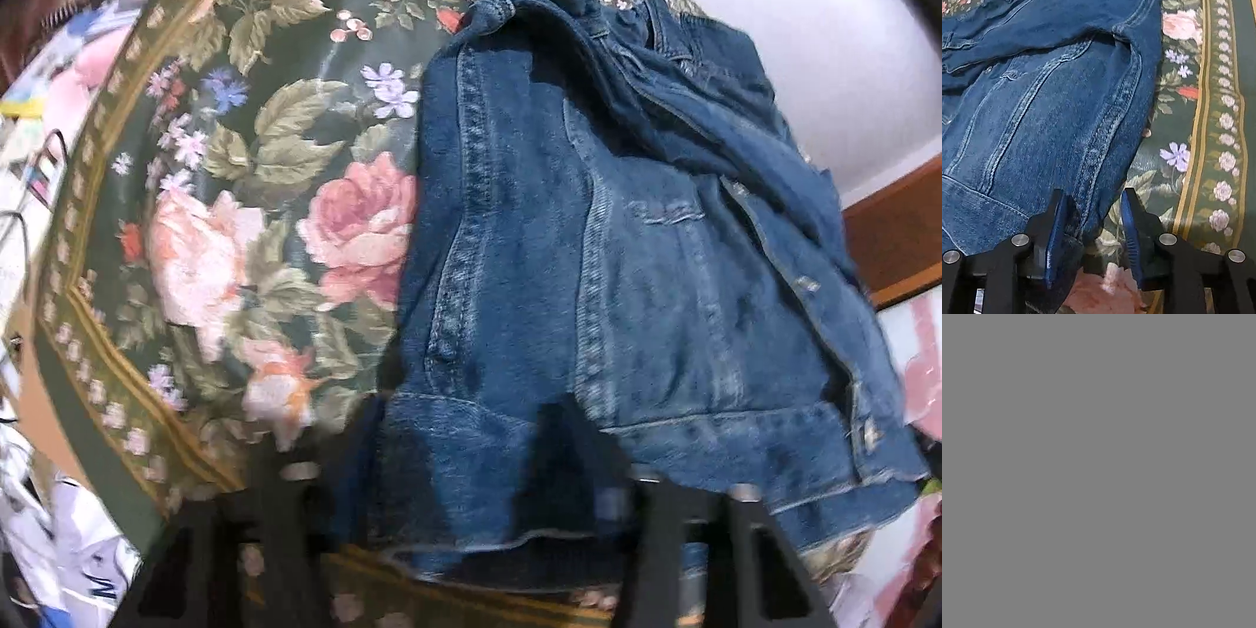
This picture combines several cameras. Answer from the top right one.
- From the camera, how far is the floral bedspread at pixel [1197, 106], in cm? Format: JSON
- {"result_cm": 15}
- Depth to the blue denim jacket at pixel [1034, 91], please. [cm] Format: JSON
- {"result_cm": 17}
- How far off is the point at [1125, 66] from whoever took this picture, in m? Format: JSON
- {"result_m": 0.17}
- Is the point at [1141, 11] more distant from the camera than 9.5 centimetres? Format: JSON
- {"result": true}
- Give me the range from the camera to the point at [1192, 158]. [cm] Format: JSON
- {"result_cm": 13}
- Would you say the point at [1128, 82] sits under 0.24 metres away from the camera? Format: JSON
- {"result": true}
